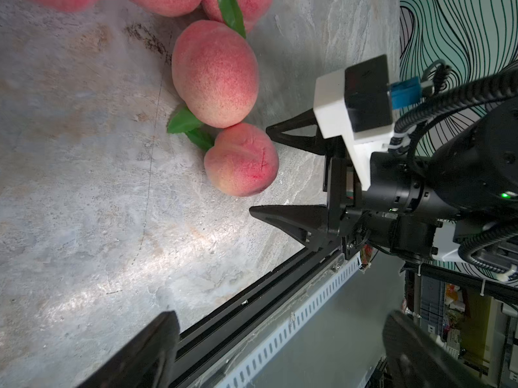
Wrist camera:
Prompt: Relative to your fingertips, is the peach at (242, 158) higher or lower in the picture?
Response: The peach at (242, 158) is higher in the picture.

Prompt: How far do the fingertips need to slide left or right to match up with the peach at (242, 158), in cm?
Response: My estimate is 3.3 cm to the left.

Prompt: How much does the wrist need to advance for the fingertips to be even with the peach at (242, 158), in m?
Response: The peach at (242, 158): 0.135 m.

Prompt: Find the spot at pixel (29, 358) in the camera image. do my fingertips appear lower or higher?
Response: In the camera image, the fingertips appear higher than the spot at pixel (29, 358).

